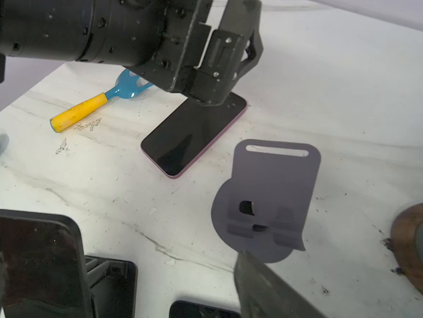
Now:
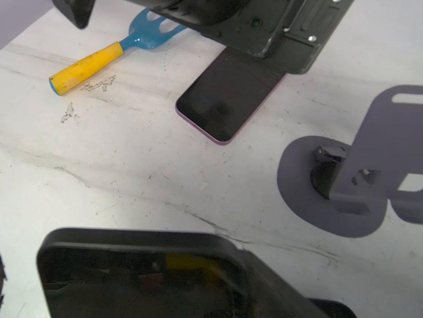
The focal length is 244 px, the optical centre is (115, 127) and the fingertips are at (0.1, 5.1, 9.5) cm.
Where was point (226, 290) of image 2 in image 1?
[72, 246]
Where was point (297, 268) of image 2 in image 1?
[214, 284]
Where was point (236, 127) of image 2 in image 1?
[185, 164]
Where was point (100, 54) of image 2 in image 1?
[89, 101]
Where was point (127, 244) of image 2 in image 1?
[26, 217]
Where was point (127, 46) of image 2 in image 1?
[111, 96]
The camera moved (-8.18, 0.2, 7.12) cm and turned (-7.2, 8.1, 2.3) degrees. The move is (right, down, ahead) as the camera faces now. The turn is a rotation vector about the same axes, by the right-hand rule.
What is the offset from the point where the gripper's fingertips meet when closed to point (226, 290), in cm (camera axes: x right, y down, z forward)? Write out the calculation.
Same point in image 1: (72, 246)
Lens distortion: small
Corrected for the turn = (72, 246) rotated by (7.2, -8.1, -2.3) degrees = (43, 216)
Parallax in x = 43 − 226 = -183 px
Pixels from centre = 43 − 115 = -72 px
Depth = (focal length × move right − pixels from centre × move ahead) / parallax = (244 × (-8.18) − (-72) × 7.12) / (-183) = (-1995.92 − (-512.64)) / (-183) = -1483.28 / (-183) = 8.1 cm
Right of the camera ≈ 3.7 cm
Down from the camera ≈ 5.1 cm
From the fingertips = (right, down, depth) − fingertips = (3.7, 5.1, 8.1) − (0.1, 5.1, 9.5) = (3.6, 0.0, -1.4) cm
Between the fingers? maybe
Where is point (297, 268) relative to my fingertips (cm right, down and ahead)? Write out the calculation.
Same point in image 1: (214, 284)
Lens distortion: small
Corrected for the turn = (214, 284) rotated by (7.2, -8.1, -2.3) degrees = (176, 235)
Parallax in x = 176 − 297 = -121 px
Pixels from centre = 176 − 115 = 61 px
Depth = (focal length × move right − pixels from centre × move ahead) / parallax = (244 × (-8.18) − 61 × 7.12) / (-121) = (-1995.92 − 434.32) / (-121) = -2430.24 / (-121) = 20.1 cm
Right of the camera ≈ 15.1 cm
Down from the camera ≈ 10.9 cm
From the fingertips = (right, down, depth) − fingertips = (15.1, 10.9, 20.1) − (0.1, 5.1, 9.5) = (15.0, 5.8, 10.6) cm
Between the fingers? no
